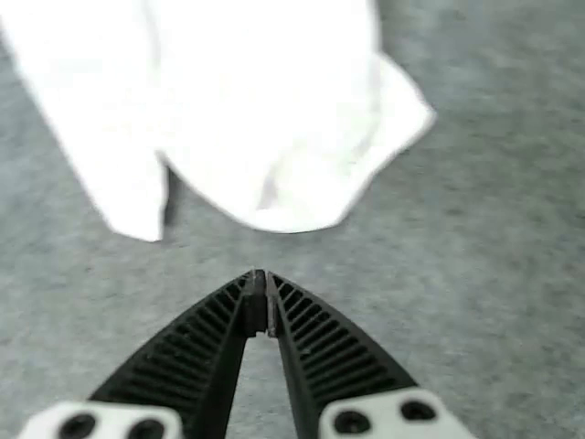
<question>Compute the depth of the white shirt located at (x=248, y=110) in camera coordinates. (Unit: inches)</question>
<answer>8.7in</answer>
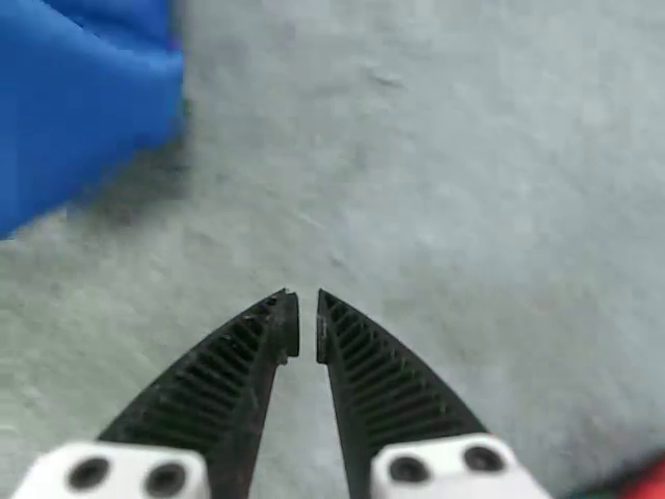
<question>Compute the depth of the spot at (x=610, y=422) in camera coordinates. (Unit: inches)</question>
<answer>9.7in</answer>
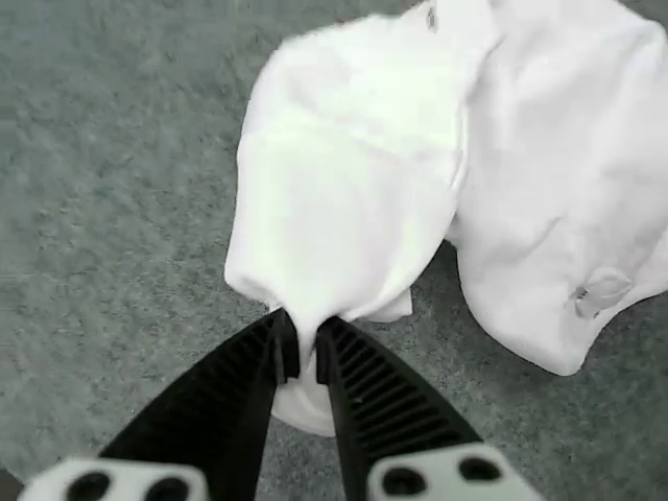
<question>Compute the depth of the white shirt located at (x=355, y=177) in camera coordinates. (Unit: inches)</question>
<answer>5.9in</answer>
